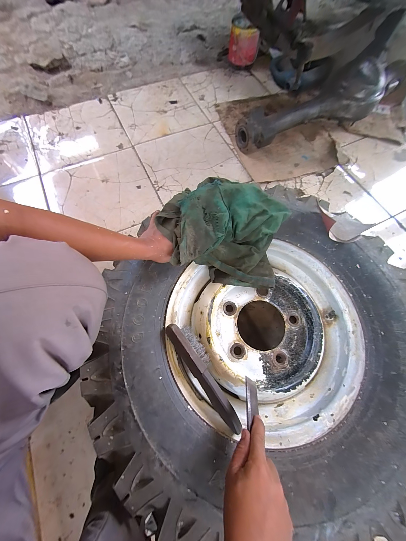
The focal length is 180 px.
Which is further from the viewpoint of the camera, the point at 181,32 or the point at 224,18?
the point at 224,18

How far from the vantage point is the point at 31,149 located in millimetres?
831

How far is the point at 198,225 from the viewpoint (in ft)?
1.28

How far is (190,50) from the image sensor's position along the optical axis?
1039 millimetres

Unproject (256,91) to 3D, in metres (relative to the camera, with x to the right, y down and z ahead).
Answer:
(0.289, -0.964, 0.979)

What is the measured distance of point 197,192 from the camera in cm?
40.2

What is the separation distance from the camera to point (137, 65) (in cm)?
103.8

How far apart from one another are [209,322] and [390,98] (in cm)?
151.0

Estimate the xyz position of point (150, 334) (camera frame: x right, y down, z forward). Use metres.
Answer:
(-0.109, 0.134, 0.379)

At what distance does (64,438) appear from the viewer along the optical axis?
1.558 ft

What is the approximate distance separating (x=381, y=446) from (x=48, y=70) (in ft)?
6.29

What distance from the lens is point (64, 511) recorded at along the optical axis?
428mm

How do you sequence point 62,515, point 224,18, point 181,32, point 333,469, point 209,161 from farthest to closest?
point 224,18
point 181,32
point 209,161
point 62,515
point 333,469

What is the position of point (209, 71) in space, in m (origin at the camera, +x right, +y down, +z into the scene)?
(0.034, -1.104, 1.012)

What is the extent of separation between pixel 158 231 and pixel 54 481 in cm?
65.6

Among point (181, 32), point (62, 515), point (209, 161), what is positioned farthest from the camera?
point (181, 32)

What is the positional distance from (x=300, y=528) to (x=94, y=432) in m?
0.36

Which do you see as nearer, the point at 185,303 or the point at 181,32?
the point at 185,303

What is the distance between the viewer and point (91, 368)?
35.6 cm

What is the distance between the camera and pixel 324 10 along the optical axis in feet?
4.60

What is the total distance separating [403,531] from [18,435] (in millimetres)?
593

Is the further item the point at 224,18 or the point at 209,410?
the point at 224,18

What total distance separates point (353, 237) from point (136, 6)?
6.954 feet
